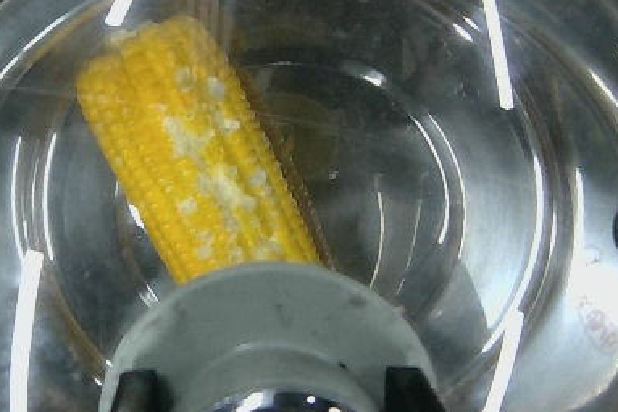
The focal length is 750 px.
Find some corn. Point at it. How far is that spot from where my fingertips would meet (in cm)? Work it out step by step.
Where the fingertips would meet: pixel (269, 409), depth ≈ 16.0 cm
Corn: pixel (170, 115), depth ≈ 23.1 cm
Ahead = object depth - fingertip depth = 23.1 - 16.0 = 7.1 cm
Right of the fingertips ≈ -2.5 cm
Down from the fingertips ≈ -6.5 cm
Distance = √(ahead² + right² + down²) = √(7.1² + (-2.5)² + (-6.5)²) = 9.9 cm
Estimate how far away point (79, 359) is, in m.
0.254
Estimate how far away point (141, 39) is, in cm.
22.8
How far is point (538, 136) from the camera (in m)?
0.235
